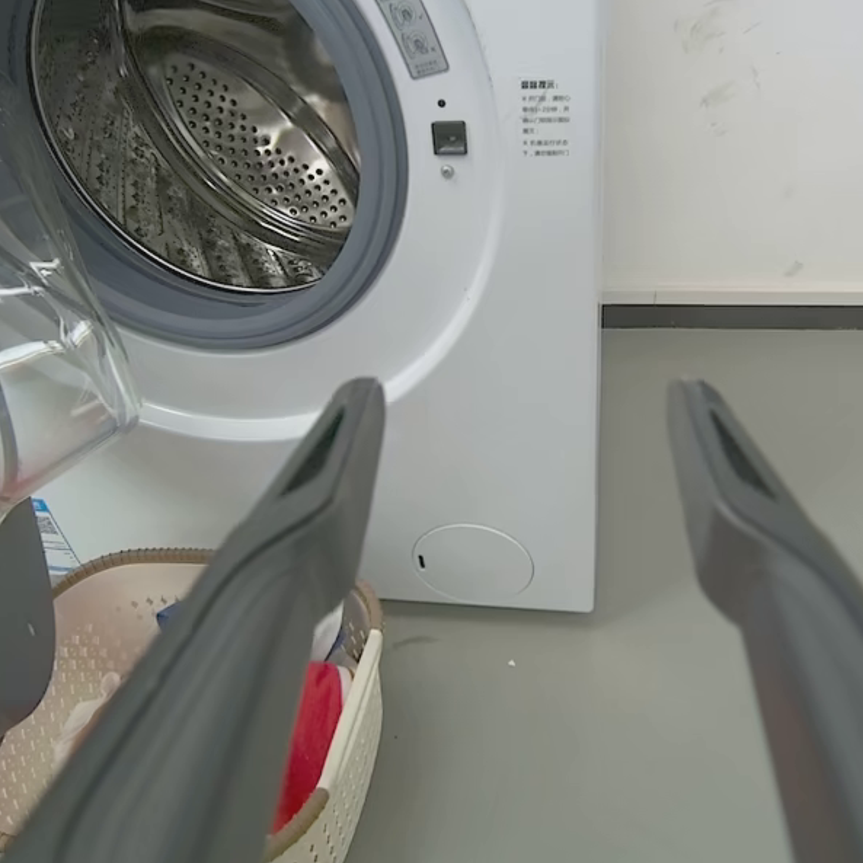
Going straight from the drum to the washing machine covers 57.4 cm.
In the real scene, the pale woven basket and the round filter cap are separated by 21.0 cm, point to point.
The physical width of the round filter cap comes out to 11.0 cm.
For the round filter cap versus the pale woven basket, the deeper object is the round filter cap.
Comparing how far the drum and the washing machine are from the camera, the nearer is the washing machine.
